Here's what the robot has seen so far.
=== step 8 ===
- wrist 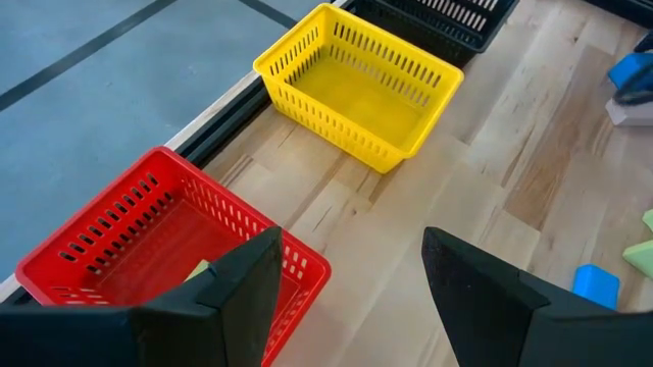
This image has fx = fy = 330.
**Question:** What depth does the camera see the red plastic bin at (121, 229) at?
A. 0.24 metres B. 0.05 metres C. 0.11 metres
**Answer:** A

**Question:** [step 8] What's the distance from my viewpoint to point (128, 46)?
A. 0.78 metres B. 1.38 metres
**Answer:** B

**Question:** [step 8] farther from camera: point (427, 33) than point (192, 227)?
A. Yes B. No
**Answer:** A

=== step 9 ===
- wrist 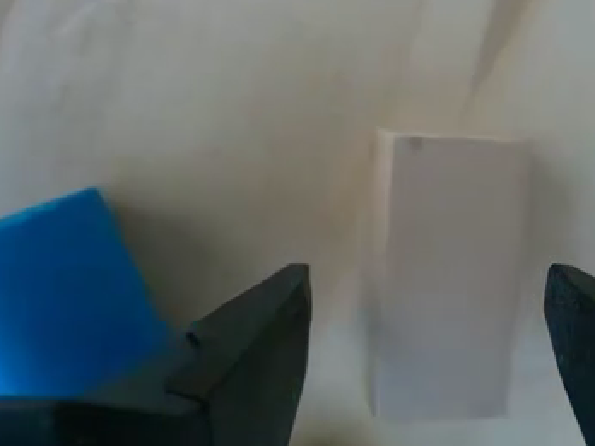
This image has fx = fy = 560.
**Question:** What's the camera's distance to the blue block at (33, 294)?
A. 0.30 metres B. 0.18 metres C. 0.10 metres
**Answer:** C

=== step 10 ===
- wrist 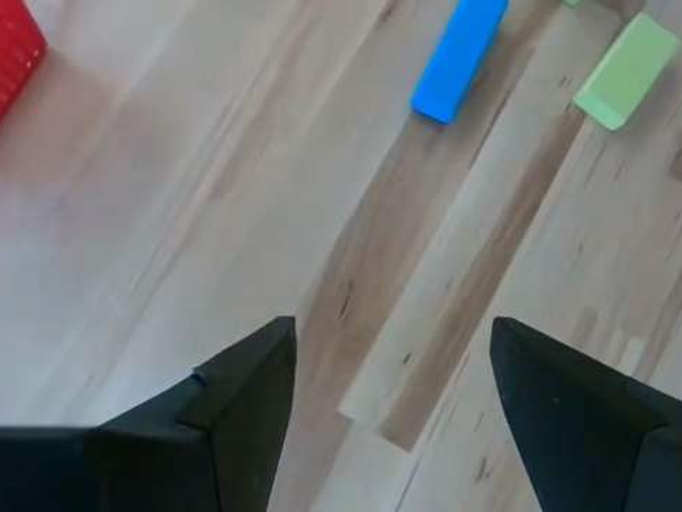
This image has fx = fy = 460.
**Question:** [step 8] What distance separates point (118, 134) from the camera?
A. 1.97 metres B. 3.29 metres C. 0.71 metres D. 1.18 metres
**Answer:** D

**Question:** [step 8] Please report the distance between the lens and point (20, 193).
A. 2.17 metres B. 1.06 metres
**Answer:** B

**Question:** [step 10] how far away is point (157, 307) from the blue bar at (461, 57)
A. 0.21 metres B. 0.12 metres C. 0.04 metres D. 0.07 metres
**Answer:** A

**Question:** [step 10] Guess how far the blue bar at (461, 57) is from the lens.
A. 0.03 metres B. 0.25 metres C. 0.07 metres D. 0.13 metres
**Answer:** B

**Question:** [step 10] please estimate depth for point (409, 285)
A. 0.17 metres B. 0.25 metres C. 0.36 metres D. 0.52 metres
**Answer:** B

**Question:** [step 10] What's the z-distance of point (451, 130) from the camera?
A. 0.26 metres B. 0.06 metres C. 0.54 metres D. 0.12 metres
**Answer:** A

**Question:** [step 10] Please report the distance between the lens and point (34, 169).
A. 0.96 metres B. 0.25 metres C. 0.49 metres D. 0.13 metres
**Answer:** B

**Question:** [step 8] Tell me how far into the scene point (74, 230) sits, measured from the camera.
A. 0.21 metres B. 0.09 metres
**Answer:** A

